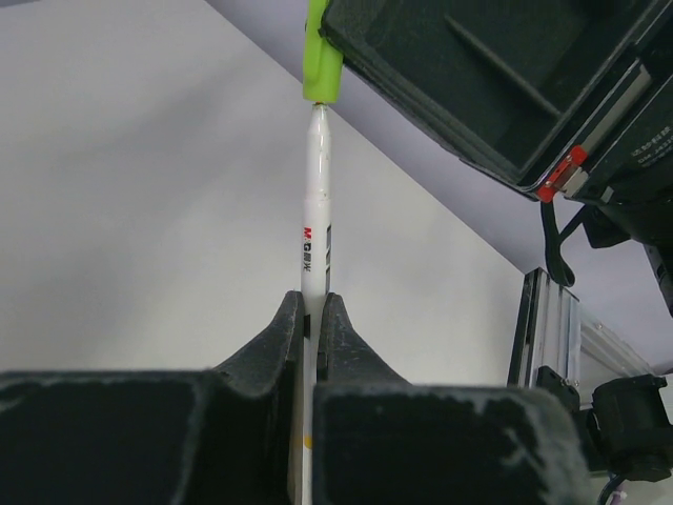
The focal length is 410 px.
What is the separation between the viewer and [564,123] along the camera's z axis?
0.128m

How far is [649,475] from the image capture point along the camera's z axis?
0.384 meters

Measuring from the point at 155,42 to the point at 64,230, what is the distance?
0.961 feet

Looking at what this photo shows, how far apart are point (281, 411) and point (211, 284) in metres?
0.339

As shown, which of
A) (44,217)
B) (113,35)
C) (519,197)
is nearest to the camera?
(44,217)

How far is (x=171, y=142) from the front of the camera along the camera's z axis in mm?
438

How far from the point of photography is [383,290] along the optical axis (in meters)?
0.484

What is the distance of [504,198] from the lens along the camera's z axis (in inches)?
25.04

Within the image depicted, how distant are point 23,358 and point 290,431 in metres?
0.301

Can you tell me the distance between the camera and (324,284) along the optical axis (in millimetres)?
137

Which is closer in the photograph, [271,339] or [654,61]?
[271,339]

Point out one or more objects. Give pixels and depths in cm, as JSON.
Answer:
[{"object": "light green cap", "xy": [322, 59], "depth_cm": 11.4}, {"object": "barrel", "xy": [315, 211], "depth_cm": 13.2}]

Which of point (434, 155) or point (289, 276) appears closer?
point (289, 276)

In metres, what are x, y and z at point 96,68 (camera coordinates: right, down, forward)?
(-0.257, -0.200, 0.437)

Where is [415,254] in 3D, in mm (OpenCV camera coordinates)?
(107, -2, 547)

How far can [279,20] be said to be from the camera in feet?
2.020

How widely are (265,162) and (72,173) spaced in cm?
20.2

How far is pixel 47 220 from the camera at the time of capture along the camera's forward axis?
1.099 feet
